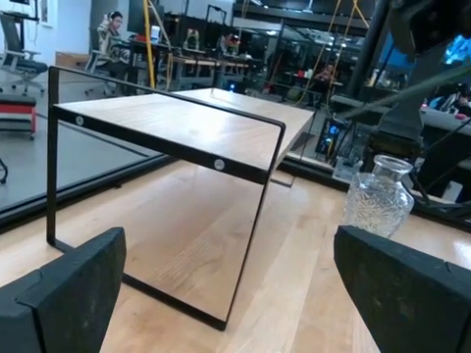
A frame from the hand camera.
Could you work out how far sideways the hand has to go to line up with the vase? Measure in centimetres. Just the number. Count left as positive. -20.9
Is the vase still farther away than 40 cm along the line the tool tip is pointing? nope
